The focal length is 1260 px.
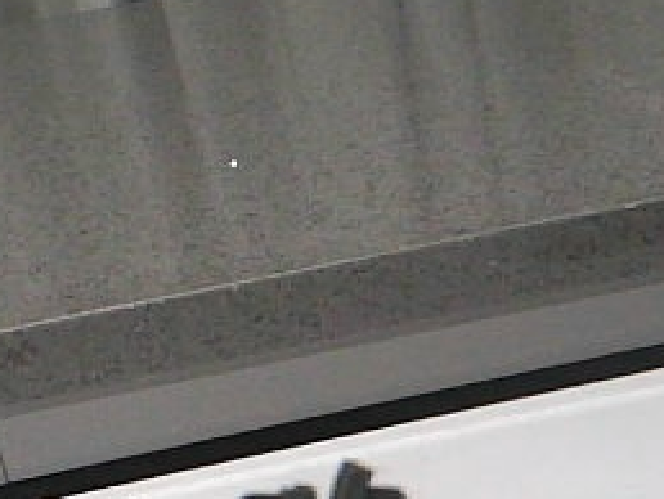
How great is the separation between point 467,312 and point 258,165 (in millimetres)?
170

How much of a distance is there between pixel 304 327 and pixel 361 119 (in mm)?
205

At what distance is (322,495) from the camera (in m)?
0.576

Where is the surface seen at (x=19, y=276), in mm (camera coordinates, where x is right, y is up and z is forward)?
(-154, -13, 620)

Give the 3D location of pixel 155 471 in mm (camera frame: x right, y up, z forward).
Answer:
(-87, -110, 618)

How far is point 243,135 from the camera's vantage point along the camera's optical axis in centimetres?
76.1

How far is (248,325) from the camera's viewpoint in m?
0.586

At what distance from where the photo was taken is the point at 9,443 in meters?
0.597

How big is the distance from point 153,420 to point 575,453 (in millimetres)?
200

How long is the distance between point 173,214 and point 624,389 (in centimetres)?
24.7

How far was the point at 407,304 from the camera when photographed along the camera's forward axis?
595 millimetres

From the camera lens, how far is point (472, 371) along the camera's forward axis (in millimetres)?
624

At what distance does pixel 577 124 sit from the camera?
695 mm

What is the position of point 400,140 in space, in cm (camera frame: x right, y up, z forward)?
(3.8, 6.2, 71.2)

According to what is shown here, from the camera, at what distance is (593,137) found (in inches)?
26.46

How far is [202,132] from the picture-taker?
779 millimetres
